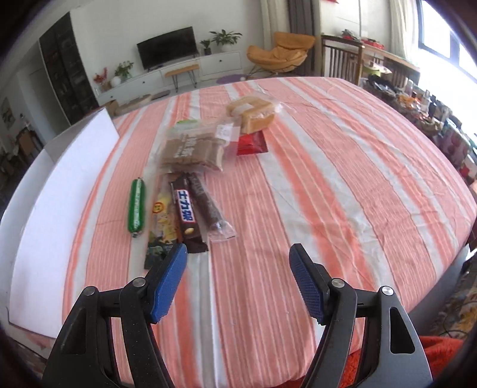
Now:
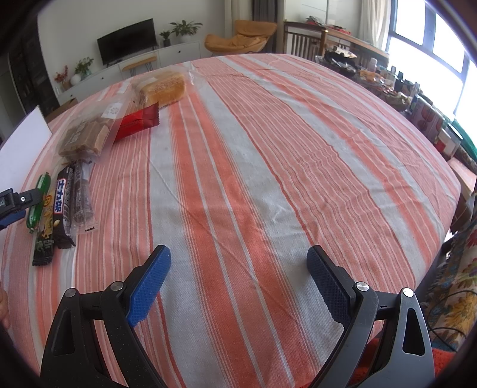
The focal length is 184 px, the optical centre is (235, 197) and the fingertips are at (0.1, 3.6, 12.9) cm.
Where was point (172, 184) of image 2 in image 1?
[294, 204]
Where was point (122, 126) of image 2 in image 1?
[238, 149]
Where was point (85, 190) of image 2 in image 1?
[214, 202]
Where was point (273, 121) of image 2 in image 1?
[350, 158]
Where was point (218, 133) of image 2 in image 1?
[316, 166]
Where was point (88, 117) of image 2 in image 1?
[191, 132]
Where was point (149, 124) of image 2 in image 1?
[259, 150]
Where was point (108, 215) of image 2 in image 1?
[243, 225]
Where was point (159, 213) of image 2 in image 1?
[291, 225]
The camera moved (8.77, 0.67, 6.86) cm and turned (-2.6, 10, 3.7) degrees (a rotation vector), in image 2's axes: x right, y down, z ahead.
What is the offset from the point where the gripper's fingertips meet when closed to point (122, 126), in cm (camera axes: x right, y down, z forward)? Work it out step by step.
In image 1: (238, 149)
Lens distortion: too large to triangulate
Depth ≈ 18.0 cm
Right of the camera ≈ -13.7 cm
Down from the camera ≈ -8.6 cm
From the fingertips = (right, down, depth) - fingertips = (-13.7, -8.6, 18.0) - (0.1, 3.6, 12.9) = (-13.8, -12.2, 5.1) cm
Is that point where the fingertips would close? no
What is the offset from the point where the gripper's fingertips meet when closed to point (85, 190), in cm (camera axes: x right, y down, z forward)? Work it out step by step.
In image 1: (214, 202)
Lens distortion: too large to triangulate
Depth ≈ 13.9 cm
Right of the camera ≈ -15.1 cm
Down from the camera ≈ -0.7 cm
From the fingertips = (right, down, depth) - fingertips = (-15.1, -0.7, 13.9) - (0.1, 3.6, 12.9) = (-15.2, -4.3, 1.0) cm
Is that point where the fingertips would close? no
